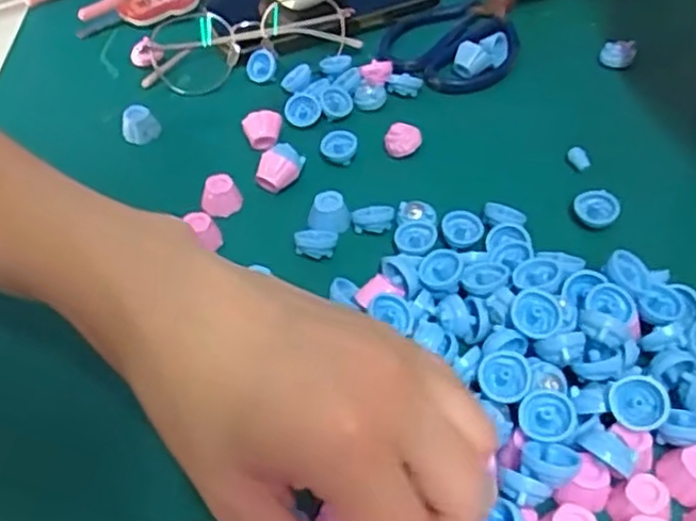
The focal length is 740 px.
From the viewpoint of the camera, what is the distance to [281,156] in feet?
1.21

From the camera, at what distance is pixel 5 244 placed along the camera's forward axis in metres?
0.24

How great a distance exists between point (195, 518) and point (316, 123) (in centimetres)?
22.4

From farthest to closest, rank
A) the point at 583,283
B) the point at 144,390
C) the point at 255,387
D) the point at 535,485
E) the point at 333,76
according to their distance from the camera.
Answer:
the point at 333,76, the point at 583,283, the point at 535,485, the point at 144,390, the point at 255,387

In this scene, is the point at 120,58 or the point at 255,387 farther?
the point at 120,58

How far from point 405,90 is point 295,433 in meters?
0.28

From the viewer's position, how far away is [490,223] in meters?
0.34

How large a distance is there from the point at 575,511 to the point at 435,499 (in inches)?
2.93

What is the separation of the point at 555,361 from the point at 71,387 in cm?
19.1

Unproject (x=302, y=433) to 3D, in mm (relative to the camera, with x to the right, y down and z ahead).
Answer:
(-12, 43, 186)

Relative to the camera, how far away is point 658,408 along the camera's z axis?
0.867 ft

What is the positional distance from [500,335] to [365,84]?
0.19m

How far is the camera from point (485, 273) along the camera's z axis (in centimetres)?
30.9

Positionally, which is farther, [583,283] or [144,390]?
[583,283]

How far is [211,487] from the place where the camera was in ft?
0.67

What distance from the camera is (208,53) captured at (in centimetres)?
44.8

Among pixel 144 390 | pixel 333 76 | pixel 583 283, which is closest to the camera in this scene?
pixel 144 390

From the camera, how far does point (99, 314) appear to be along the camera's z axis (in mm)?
220

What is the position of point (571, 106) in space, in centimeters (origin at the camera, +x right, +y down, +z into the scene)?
(12.7, -8.8, 42.0)

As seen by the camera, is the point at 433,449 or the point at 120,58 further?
the point at 120,58

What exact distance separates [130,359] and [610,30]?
1.210ft

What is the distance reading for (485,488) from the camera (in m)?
0.21

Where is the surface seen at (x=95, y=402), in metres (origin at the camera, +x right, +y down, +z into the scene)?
(-0.101, 0.057, 0.295)
